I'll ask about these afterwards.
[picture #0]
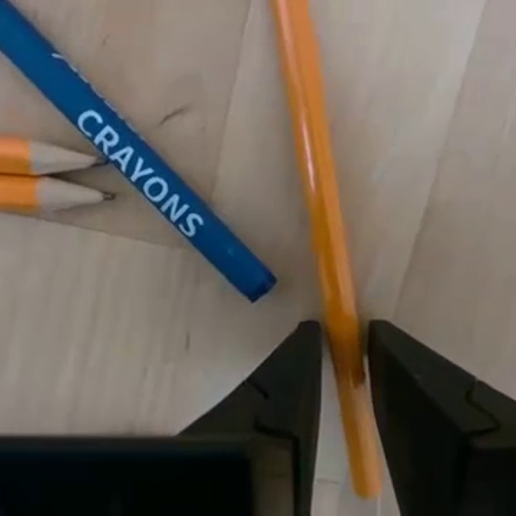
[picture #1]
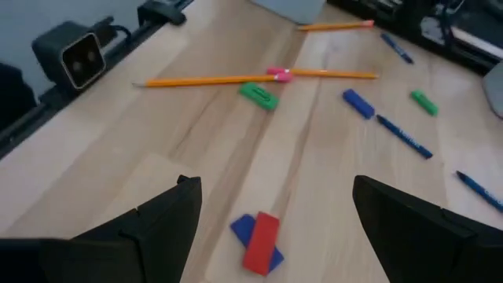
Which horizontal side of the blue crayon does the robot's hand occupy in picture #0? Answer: right
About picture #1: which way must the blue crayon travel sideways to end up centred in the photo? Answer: left
